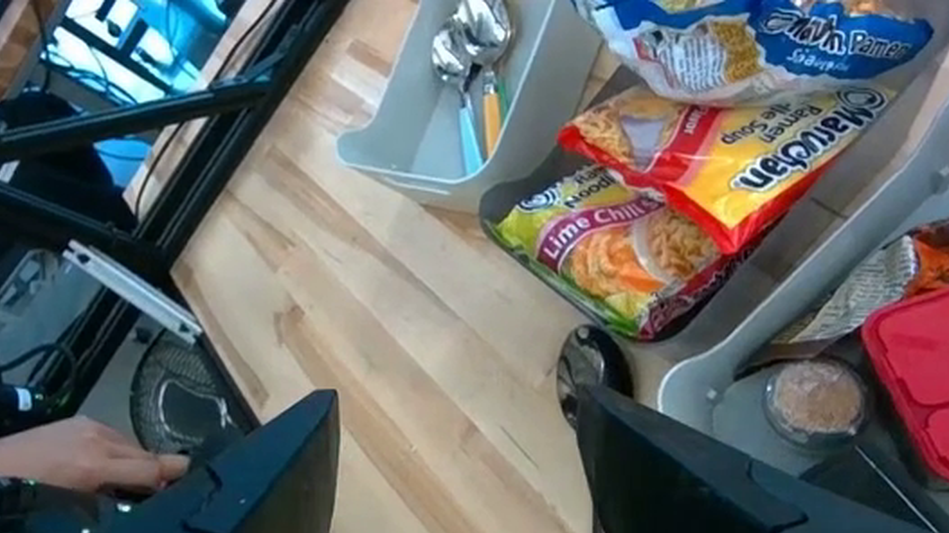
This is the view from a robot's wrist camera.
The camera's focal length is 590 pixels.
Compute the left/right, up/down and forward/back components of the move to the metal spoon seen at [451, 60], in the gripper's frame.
0.018 m right / 0.085 m up / 0.403 m forward.

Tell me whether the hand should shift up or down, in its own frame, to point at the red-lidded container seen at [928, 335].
Down.

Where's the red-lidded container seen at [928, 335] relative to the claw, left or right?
Right.

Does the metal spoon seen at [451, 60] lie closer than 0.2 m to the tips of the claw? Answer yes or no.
No.

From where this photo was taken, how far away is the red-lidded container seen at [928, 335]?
0.206 m.

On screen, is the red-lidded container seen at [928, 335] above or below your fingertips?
Above.

